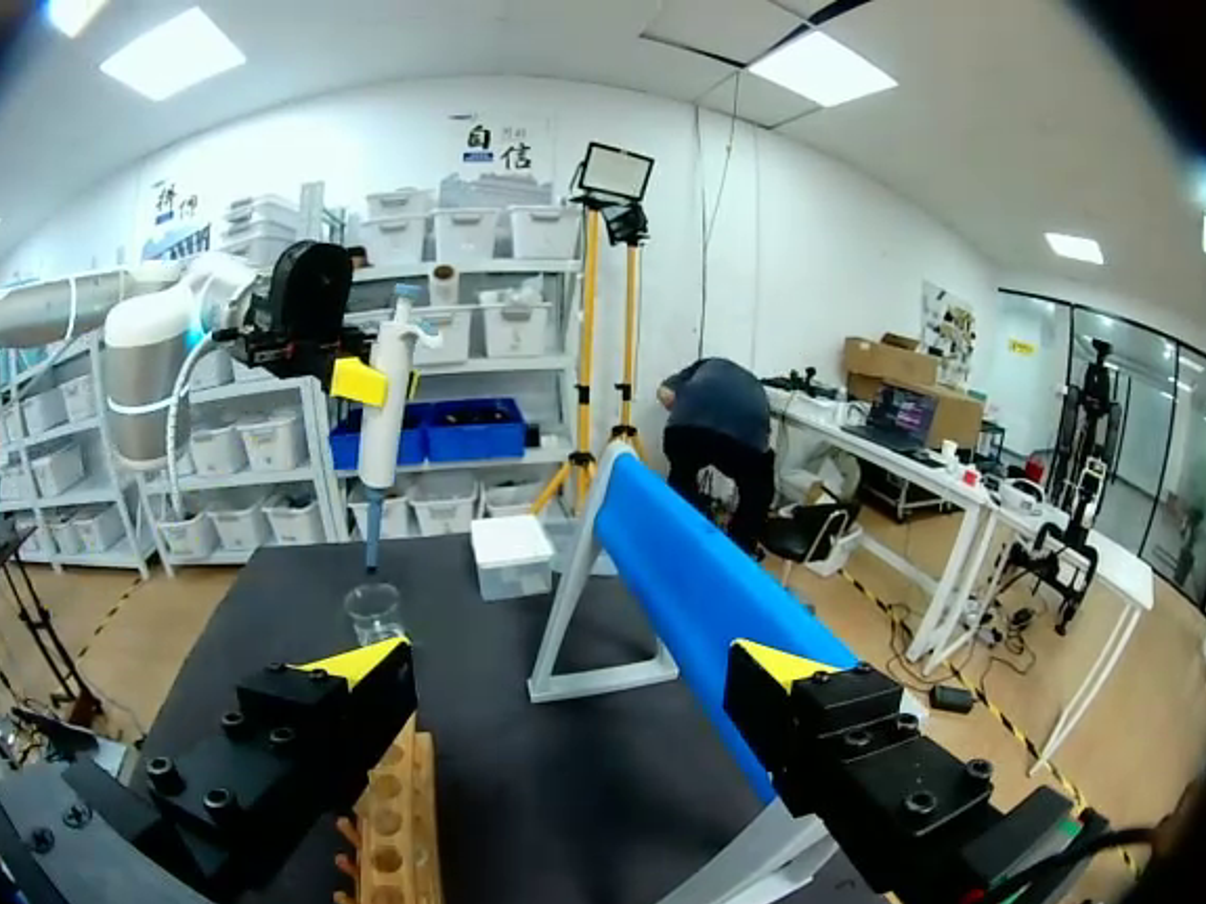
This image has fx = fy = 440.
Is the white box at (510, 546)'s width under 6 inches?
yes
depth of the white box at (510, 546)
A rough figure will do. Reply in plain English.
It's roughly 24 inches from the lens.
